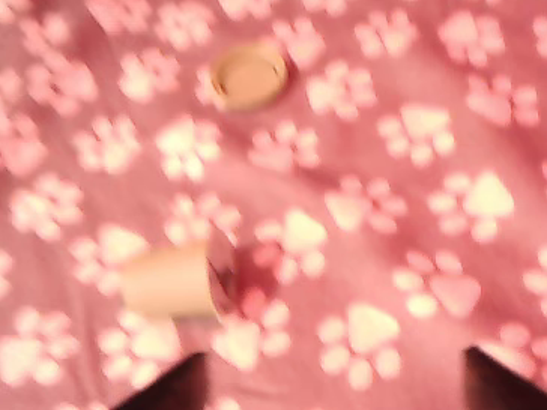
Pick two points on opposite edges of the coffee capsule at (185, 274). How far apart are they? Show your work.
Real size ≈ 4.4 cm
Edges: (120, 274), (235, 274)
Apparent size = 235 − 120 = 115 px
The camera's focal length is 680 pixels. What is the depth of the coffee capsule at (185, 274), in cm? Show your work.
Depth = focal length × real size / apparent size = 680 × 4.4 / 115 = 26.0 cm
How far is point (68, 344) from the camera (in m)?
0.272
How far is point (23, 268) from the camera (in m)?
0.294
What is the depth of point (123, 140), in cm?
32.5
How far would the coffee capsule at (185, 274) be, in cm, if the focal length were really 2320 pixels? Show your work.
Depth = focal length × real size / apparent size = 2320 × 4.4 / 115 = 88.8 cm
